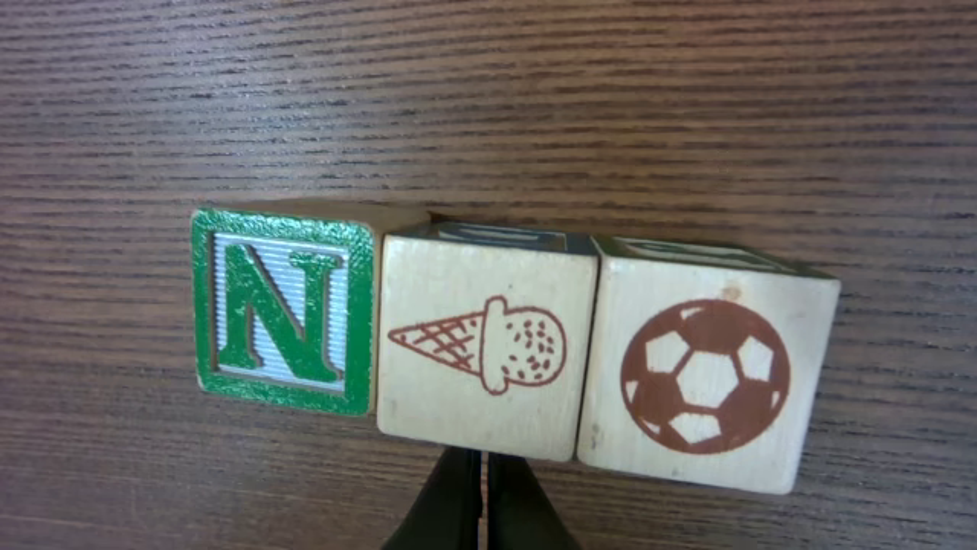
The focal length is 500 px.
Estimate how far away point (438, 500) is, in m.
0.066
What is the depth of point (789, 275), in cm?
6.1
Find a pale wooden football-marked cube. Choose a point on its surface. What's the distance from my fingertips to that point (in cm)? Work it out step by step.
Where the fingertips would meet: pixel (482, 455), depth ≈ 9.5 cm
Pale wooden football-marked cube: pixel (713, 315), depth ≈ 6.3 cm
Ahead = object depth - fingertip depth = 6.3 - 9.5 = -3.2 cm
Right of the fingertips ≈ 3.0 cm
Down from the fingertips ≈ -2.9 cm
Straight-line distance = sqrt(ahead^2 + right^2 + down^2) = sqrt((-3.2)^2 + 3.0^2 + (-2.9)^2) = 5.3 cm
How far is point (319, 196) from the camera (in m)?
0.101
